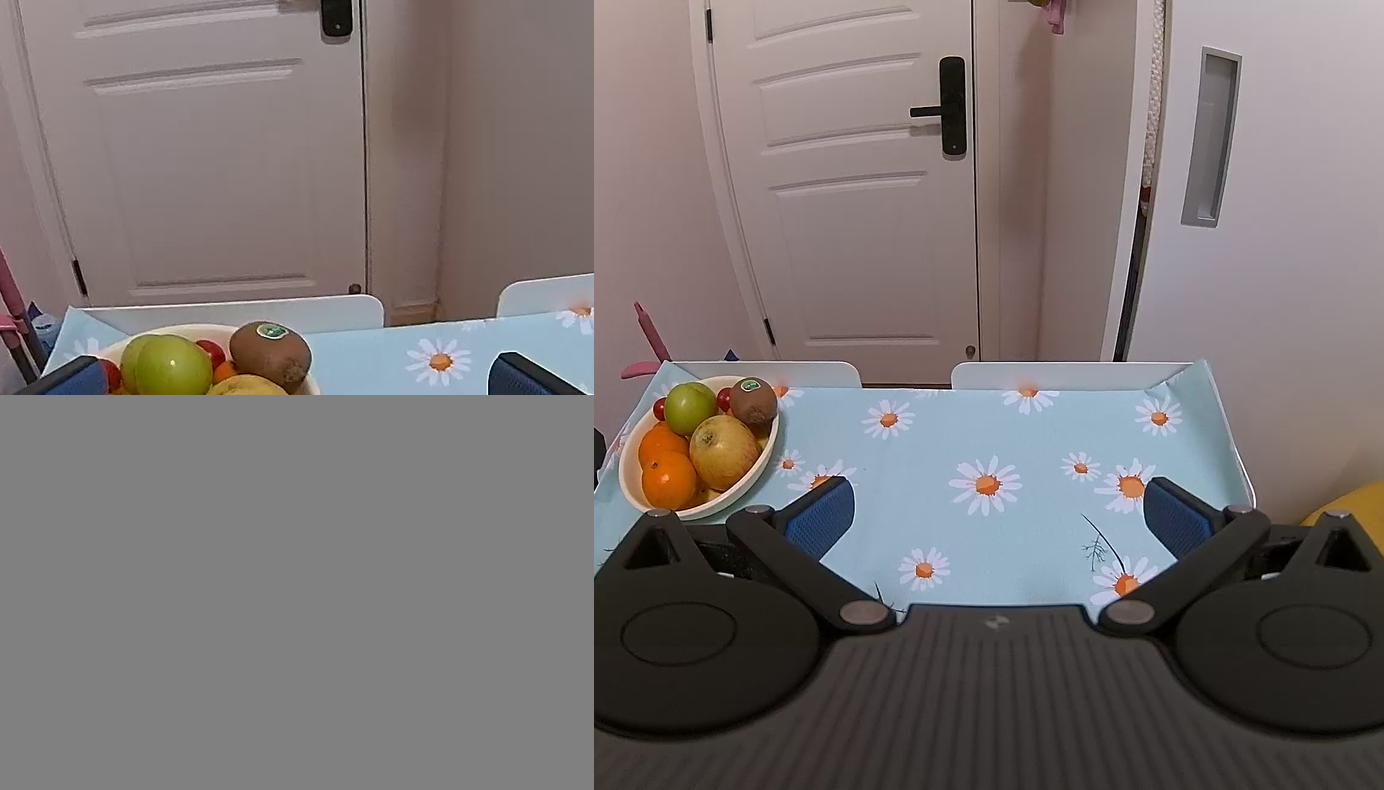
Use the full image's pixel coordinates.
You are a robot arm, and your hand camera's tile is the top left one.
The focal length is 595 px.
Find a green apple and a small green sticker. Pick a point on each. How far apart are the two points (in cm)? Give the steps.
Green apple: pixel (171, 371), depth ~ 37.5 cm
Small green sticker: pixel (273, 331), depth ~ 42.0 cm
Offset in the image plane ~ 6.8 cm
Depth offset = 42.0 - 37.5 = 4.5 cm
Total distance = sqrt(offset in the image plane**2 + depth offset**2) = sqrt(6.8**2 + 4.5**2) = 8.2 cm
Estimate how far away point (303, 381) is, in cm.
42.5
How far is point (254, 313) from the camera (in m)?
0.51
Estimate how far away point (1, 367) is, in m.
1.18
